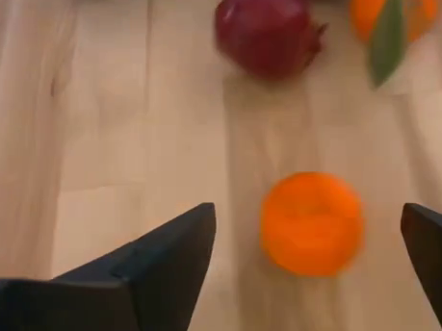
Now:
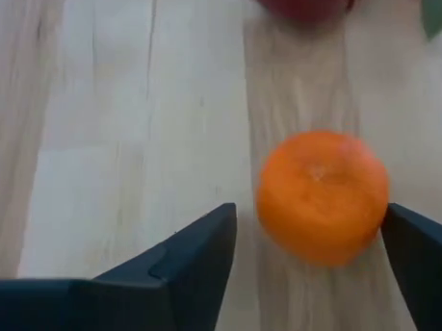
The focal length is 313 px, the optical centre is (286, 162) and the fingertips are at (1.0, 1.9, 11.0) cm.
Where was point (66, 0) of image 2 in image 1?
[74, 60]
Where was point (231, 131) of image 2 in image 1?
[214, 171]
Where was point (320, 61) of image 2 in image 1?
[287, 108]
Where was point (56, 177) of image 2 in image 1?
[75, 215]
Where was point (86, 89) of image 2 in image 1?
[94, 138]
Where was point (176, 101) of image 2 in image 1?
[168, 147]
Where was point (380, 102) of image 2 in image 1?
[338, 142]
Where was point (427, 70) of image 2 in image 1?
[376, 112]
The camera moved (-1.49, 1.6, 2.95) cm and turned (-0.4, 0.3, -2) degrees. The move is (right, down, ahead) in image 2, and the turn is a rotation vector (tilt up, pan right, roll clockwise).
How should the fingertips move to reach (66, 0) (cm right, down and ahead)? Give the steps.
In image 1: (74, 60)
Lens distortion: small
With the camera's turn undone = (74, 60) rotated by (0.4, -0.3, 2) degrees = (75, 50)
Disparity in y = 50 - 0 = 50 px
Pixels from centre = 50 - 162 = -112 px
Depth = (focal length * move down - pixels from centre * move ahead) / disparity = (313 * 1.6 - (-112) * 2.95) / 50 = (500.8 - (-330.4)) / 50 = 831.2 / 50 = 16.6 cm
Right of the camera: about -11.8 cm
Down from the camera: about -8.8 cm
From the fingertips = (right, down, depth) - fingertips = (-11.8, -8.8, 16.6) - (1.0, 1.9, 11.0) = (-12.8, -10.7, 5.6) cm
Is that point where the fingertips would close? no
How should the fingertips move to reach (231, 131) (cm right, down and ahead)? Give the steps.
In image 1: (214, 171)
Lens distortion: small
With the camera's turn undone = (214, 171) rotated by (0.4, -0.3, 2) degrees = (212, 166)
Disparity in y = 166 - 131 = 35 px
Pixels from centre = 166 - 162 = 4 px
Depth = (focal length * move down - pixels from centre * move ahead) / disparity = (313 * 1.6 - 4 * 2.95) / 35 = (500.8 - 11.8) / 35 = 489 / 35 = 14.0 cm
Right of the camera = (x - centre x) * depth / focal length = (231 - 286) * 14.0 / 313 = -2.5 cm
Down from the camera = (y - centre y) * depth / focal length = (131 - 162) * 14.0 / 313 = -1.4 cm
From the fingertips = (right, down, depth) - fingertips = (-2.5, -1.4, 14.0) - (1.0, 1.9, 11.0) = (-3.5, -3.3, 3.0) cm
Is that point where the fingertips would close? no
